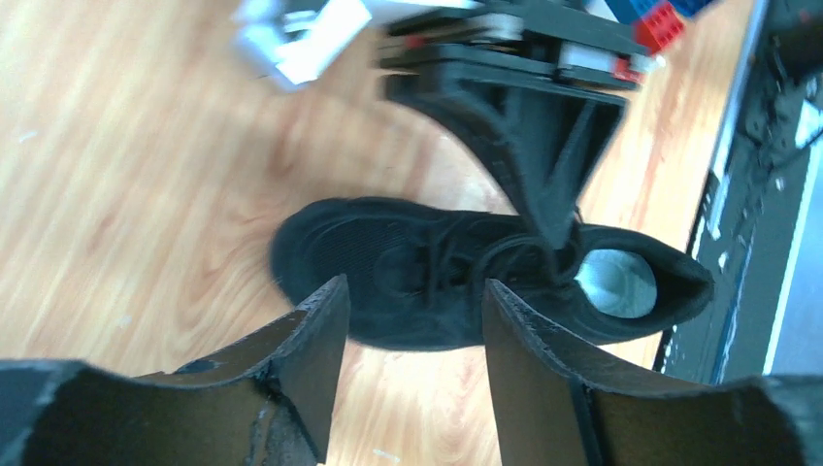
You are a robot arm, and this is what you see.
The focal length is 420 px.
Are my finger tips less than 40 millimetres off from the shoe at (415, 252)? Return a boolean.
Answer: False
